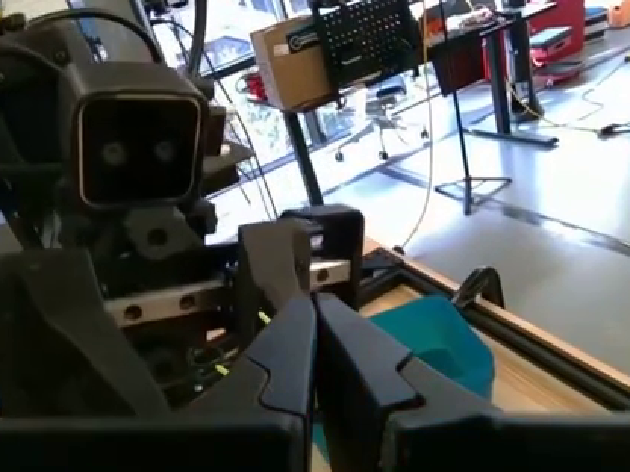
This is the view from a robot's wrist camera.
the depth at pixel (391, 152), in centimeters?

352.5cm or so.

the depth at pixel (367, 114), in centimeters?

Close to 358.5cm.

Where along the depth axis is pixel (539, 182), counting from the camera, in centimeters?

It's about 266.7cm away.

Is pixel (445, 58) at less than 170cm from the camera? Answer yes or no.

no

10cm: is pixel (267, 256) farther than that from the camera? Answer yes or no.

yes

